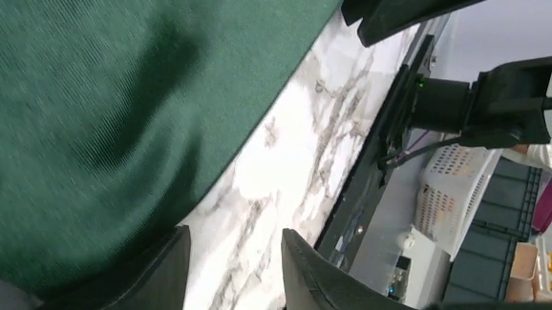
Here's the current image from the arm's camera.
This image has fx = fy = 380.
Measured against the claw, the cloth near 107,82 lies left.
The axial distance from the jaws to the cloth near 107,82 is 8 mm.
